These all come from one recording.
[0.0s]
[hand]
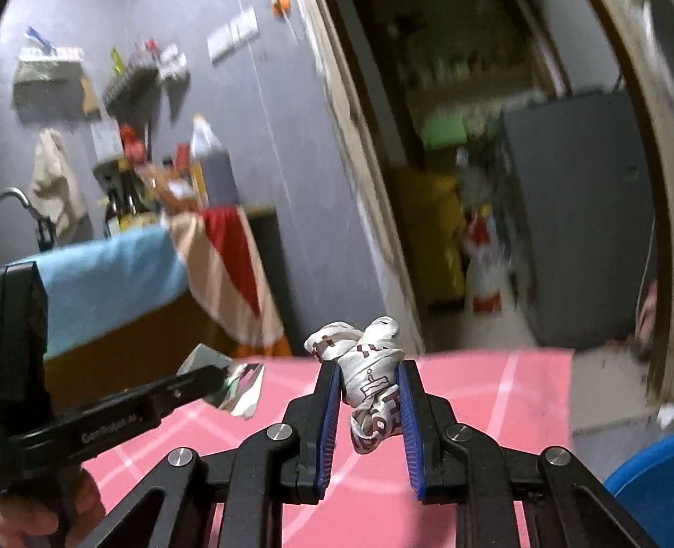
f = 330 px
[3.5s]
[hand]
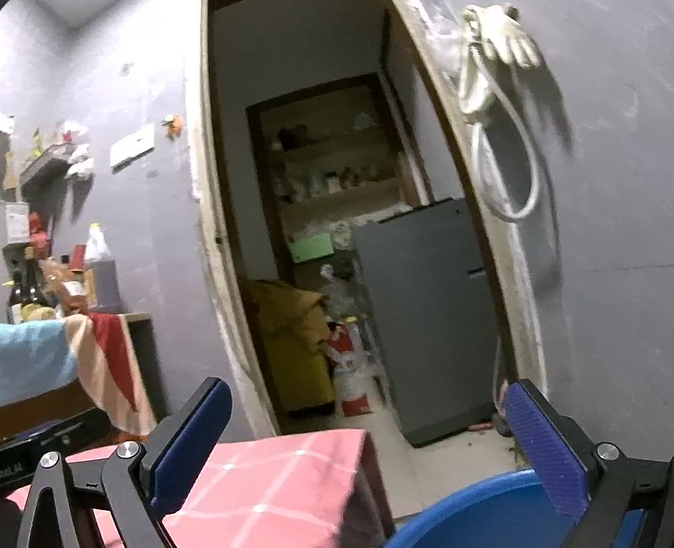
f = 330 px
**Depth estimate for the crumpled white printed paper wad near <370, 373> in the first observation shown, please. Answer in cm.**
11.3

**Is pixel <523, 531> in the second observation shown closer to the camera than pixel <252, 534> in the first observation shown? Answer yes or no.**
No

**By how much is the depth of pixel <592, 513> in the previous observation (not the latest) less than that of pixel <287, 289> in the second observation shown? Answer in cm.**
170.6

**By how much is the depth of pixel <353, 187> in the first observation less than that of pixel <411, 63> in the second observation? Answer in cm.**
69.1

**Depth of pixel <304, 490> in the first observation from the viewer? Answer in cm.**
6.3

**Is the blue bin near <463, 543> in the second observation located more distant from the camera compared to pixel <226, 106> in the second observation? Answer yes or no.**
No

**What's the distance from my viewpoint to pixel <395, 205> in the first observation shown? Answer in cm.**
75.7

